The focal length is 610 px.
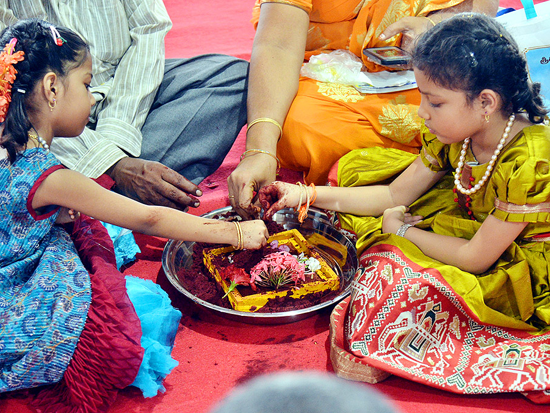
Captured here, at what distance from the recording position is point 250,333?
6.78 feet

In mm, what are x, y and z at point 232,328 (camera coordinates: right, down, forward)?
(-146, 420, 2091)

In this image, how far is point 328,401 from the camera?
47 cm

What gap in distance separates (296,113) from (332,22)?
48 centimetres

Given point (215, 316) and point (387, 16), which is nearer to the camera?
point (215, 316)

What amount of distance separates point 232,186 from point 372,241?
558 mm

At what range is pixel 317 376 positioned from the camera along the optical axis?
515mm

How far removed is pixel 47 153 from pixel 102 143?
0.58 m

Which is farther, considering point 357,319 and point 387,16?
point 387,16

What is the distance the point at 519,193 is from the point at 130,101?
5.35 feet

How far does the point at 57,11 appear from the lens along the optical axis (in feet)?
8.39

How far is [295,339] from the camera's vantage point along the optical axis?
6.70 ft

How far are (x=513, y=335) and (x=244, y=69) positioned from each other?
178 cm

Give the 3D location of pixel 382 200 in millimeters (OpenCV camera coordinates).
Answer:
(407, -22, 2308)

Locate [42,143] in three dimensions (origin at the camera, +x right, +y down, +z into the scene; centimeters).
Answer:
(-73, -20, 188)

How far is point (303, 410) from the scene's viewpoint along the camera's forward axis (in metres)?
0.46

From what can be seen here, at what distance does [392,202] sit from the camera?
2.31 metres

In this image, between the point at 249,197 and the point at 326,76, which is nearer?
the point at 249,197

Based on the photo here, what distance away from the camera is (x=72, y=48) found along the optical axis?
1.84 meters

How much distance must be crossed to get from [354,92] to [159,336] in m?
1.41

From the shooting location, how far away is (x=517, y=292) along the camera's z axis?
1.88 meters

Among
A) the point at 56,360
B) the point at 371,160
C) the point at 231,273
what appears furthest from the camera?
the point at 371,160

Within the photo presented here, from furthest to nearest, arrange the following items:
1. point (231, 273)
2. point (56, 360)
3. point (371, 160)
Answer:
point (371, 160), point (231, 273), point (56, 360)
